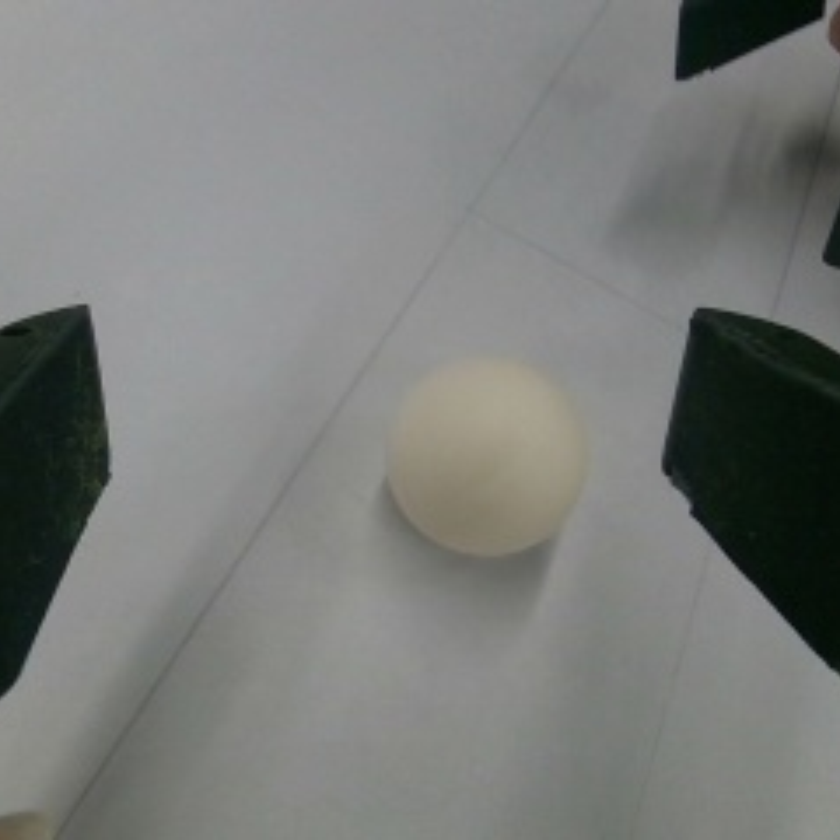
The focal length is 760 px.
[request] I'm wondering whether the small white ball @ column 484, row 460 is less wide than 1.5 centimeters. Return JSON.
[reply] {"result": false}
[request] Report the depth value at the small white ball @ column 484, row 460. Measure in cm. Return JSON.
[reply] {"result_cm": 14}
